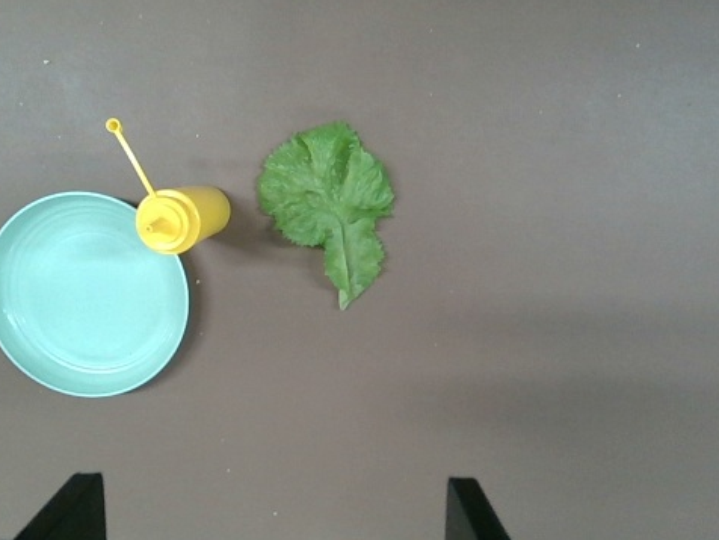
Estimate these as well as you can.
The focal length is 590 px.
(1) What's the camera's distance to pixel column 0, row 443? Use metres.
Solution: 0.579
(2) Estimate how far from the lens pixel column 228, row 188 is. Use metres.
Solution: 0.550
(3) Along the viewing direction, how far away is pixel column 298, row 338? Use metres.
Solution: 0.575
